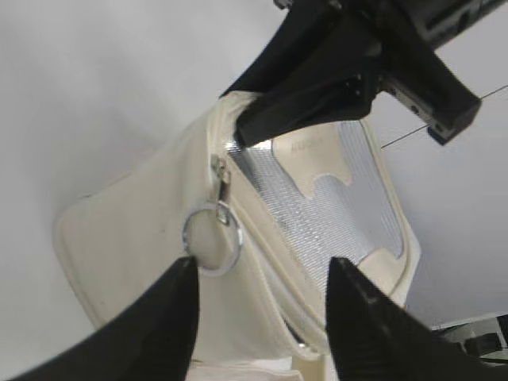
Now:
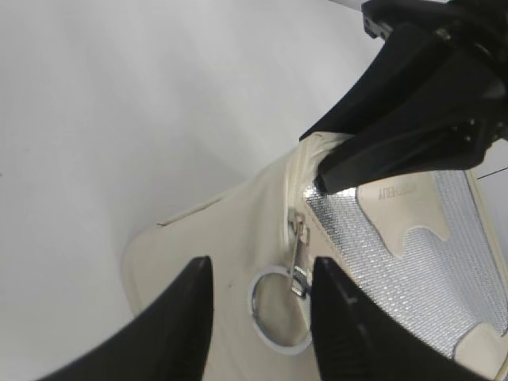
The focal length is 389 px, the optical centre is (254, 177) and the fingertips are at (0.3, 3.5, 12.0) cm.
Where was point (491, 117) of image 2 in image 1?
[373, 72]
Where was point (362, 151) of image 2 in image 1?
[273, 105]
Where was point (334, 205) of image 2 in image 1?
[252, 156]
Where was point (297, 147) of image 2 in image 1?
[215, 105]
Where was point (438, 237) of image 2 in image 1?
[342, 182]
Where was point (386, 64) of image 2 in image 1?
[289, 30]
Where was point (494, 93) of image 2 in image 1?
[373, 51]
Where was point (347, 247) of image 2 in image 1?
[264, 189]
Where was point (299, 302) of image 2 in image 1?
[223, 228]
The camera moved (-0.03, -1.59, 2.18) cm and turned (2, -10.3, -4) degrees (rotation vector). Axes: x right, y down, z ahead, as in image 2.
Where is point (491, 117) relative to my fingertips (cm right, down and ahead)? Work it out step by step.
Match in image 1: (373, 72)
Lens distortion: small
Corrected for the turn = (373, 72) rotated by (-2, 10.3, 4) degrees = (461, 91)
Disparity in x = 461 - 491 = -30 px
Pixels from centre = 461 - 254 = 207 px
Depth = (focal length · move right - pixels from centre · move ahead) / disparity = (389 · (-0.03) - 207 · 2.18) / (-30) = (-11.67 - 451.26) / (-30) = -462.93 / (-30) = 15.4 cm
Right of the camera = (x - centre x) · depth / focal length = (491 - 254) · 15.4 / 389 = 9.4 cm
Down from the camera = (y - centre y) · depth / focal length = (117 - 177) · 15.4 / 389 = -2.4 cm
Offset = (right, down, depth) - fingertips = (9.4, -2.4, 15.4) - (0.3, 3.5, 12.0) = (9.1, -5.9, 3.4) cm
Is that point where the fingertips would close? no
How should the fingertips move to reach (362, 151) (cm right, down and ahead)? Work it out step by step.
Match in image 1: (273, 105)
Lens distortion: small
Corrected for the turn = (273, 105) rotated by (-2, 10.3, 4) degrees = (349, 121)
Disparity in y = 121 - 151 = -30 px
Pixels from centre = 121 - 177 = -56 px
Depth = (focal length · move down - pixels from centre · move ahead) / disparity = (389 · (-1.59) - (-56) · 2.18) / (-30) = (-618.51 - (-122.08)) / (-30) = -496.43 / (-30) = 16.5 cm
Right of the camera = (x - centre x) · depth / focal length = (362 - 254) · 16.5 / 389 = 4.6 cm
Down from the camera = (y - centre y) · depth / focal length = (151 - 177) · 16.5 / 389 = -1.1 cm
Offset = (right, down, depth) - fingertips = (4.6, -1.1, 16.5) - (0.3, 3.5, 12.0) = (4.3, -4.6, 4.5) cm
Is that point where the fingertips would close? no
